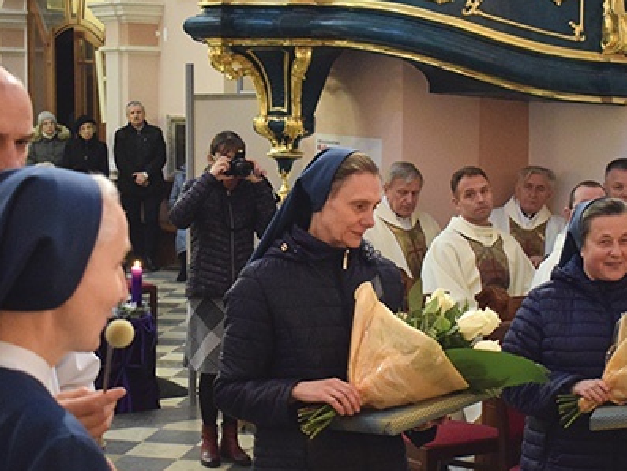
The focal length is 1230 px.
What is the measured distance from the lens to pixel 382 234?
735cm

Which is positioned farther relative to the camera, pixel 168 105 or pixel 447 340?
pixel 168 105

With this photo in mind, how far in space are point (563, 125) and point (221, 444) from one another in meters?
3.19

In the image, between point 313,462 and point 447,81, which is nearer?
point 313,462

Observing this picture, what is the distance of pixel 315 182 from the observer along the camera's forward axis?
3.38 metres

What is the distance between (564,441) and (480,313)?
0.55 metres

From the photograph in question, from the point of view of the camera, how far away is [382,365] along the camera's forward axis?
10.4ft

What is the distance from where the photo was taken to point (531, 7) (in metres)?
7.29

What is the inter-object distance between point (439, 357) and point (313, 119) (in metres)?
4.05

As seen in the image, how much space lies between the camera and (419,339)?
3185 mm

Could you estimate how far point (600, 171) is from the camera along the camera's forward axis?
791 centimetres

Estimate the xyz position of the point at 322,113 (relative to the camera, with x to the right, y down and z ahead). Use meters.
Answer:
(0.07, -0.85, 8.61)

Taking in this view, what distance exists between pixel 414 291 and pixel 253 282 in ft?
1.81

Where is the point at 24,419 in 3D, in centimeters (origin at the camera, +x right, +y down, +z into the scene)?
(-37, 24, 160)

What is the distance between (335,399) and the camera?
10.3 ft

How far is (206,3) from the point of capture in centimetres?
662

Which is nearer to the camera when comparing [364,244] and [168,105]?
[364,244]

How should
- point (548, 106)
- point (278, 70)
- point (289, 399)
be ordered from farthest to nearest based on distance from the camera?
point (548, 106), point (278, 70), point (289, 399)

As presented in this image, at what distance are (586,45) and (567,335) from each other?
4079 millimetres

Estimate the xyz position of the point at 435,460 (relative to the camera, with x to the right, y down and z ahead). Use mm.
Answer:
(504, 933, 5093)

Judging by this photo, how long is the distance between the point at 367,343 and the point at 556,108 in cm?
528

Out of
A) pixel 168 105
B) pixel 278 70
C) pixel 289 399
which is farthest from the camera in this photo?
pixel 168 105

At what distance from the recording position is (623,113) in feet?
25.3
